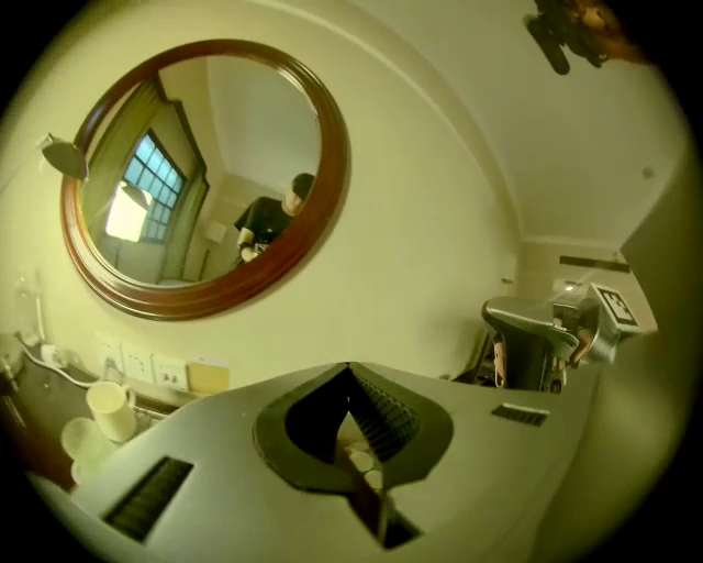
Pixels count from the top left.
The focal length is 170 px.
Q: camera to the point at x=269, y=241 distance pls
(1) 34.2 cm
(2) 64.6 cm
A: (1) 34.2 cm
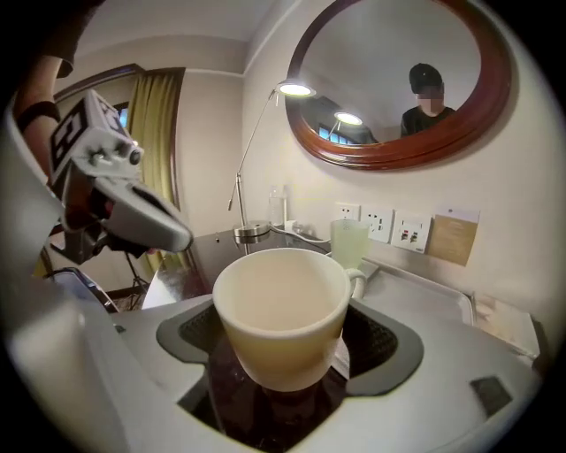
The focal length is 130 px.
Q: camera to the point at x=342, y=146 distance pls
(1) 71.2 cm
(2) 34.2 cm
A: (2) 34.2 cm
